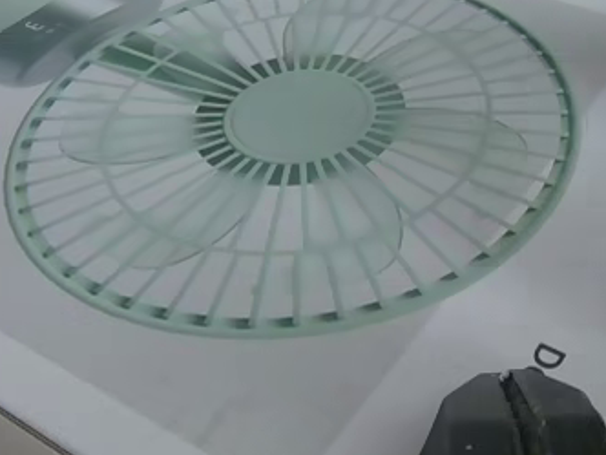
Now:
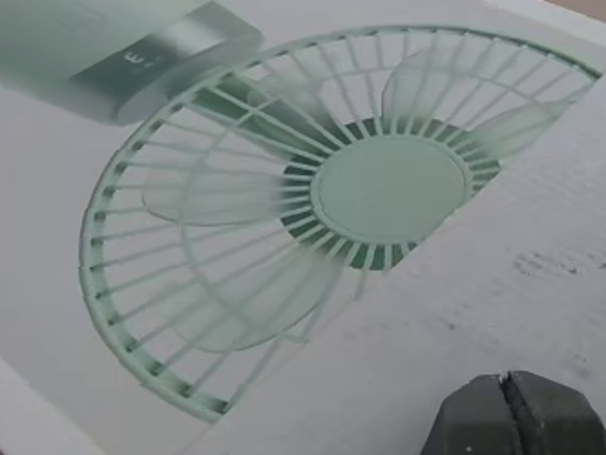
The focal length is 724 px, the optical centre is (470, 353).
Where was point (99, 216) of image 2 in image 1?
[20, 166]
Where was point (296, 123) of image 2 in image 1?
[203, 69]
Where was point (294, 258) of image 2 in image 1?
[215, 183]
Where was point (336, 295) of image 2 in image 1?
[258, 209]
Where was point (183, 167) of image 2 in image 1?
[98, 116]
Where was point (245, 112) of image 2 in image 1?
[152, 64]
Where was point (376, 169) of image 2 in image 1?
[284, 101]
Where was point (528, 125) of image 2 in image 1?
[422, 52]
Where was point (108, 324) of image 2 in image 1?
[43, 256]
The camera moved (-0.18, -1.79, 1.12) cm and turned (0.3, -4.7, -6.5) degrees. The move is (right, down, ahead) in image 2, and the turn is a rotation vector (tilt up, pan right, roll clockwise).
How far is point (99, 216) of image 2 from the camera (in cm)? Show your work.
Match in image 1: (20, 166)
Lens distortion: small
Without the rotation = (20, 166) rotated by (-0.3, 4.7, 6.5) degrees = (121, 134)
Shift in y = 134 − 216 = -82 px
Pixels from centre = 134 − 353 = -219 px
Depth = (focal length × move down − pixels from centre × move ahead) / shift = (724 × (-1.79) − (-219) × 1.12) / (-82) = (-1295.96 − (-245.28)) / (-82) = -1050.68 / (-82) = 12.8 cm
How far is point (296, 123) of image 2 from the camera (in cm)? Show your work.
Match in image 1: (203, 69)
Lens distortion: small
Without the rotation = (203, 69) rotated by (-0.3, 4.7, 6.5) degrees = (301, 56)
Shift in y = 56 − 123 = -67 px
Pixels from centre = 56 − 353 = -297 px
Depth = (focal length × move down − pixels from centre × move ahead) / shift = (724 × (-1.79) − (-297) × 1.12) / (-67) = (-1295.96 − (-332.64)) / (-67) = -963.32 / (-67) = 14.4 cm
